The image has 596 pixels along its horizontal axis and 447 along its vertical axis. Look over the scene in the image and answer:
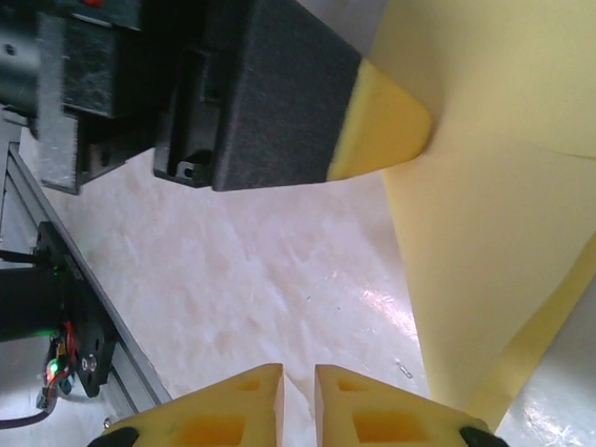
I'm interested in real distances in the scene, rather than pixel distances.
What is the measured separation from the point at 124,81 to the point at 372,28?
0.331ft

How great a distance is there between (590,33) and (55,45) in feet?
0.433

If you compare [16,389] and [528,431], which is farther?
[16,389]

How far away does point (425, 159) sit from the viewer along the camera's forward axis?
0.141m

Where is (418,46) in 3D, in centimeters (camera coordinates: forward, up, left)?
(14.3, 6.1, -4.2)

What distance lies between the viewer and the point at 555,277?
11.4 centimetres

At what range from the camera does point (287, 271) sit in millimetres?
188

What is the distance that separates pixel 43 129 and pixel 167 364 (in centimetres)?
20.3

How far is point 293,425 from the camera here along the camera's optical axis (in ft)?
0.603

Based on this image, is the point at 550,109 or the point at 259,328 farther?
the point at 259,328

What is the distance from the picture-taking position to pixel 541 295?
11.6 cm

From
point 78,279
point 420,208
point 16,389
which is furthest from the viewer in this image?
point 16,389

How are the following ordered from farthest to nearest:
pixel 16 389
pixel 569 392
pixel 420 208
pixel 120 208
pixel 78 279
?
1. pixel 16 389
2. pixel 78 279
3. pixel 120 208
4. pixel 420 208
5. pixel 569 392

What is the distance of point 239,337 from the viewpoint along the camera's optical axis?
213mm

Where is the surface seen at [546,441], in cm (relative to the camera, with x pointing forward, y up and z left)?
(11.5, -6.2, -7.0)

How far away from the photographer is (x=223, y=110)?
120 millimetres

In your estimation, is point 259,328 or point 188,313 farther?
point 188,313

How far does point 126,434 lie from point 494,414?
0.109 metres

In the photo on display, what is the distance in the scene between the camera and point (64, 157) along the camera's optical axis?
0.098m

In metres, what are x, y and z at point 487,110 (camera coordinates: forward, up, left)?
(0.127, 0.035, -0.058)

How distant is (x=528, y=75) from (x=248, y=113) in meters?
0.082

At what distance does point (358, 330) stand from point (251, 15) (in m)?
0.115

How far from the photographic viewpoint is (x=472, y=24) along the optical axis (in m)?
0.131
